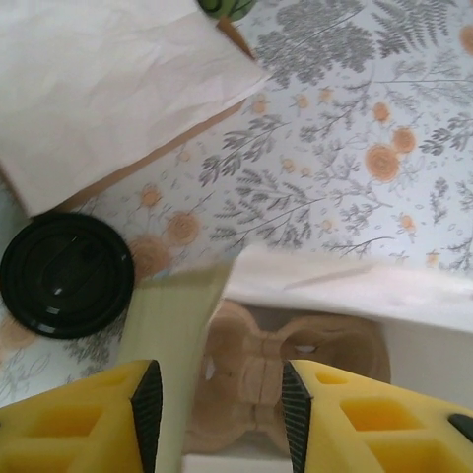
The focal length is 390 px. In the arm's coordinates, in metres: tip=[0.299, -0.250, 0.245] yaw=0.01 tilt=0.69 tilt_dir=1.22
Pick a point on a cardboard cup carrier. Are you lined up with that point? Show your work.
Cardboard cup carrier: at (250, 371)
Where the gripper would land if it went straight down: (144, 331)
Offset right in the picture ≈ 0.078 m
Offset up in the picture ≈ -0.030 m
Picture right, in the arm's axes = (cos(yaw), sin(yaw)) = (cos(0.01), sin(0.01)) = (1.000, 0.010)
Picture up, in the arm's axes = (-sin(yaw), cos(yaw)) = (-0.010, 1.000)
Move = offset right * picture right + offset up * picture up = 0.078 * (1.000, 0.010) + (-0.030) * (-0.010, 1.000) = (0.078, -0.029) m
New position = tip + move = (0.299, -0.250) + (0.078, -0.029) = (0.377, -0.279) m
Distance to move = sqrt(0.078^2 + (-0.029)^2) = 0.083 m
Lined up (within 0.02 m)? 0.083 >= 0.02, so no
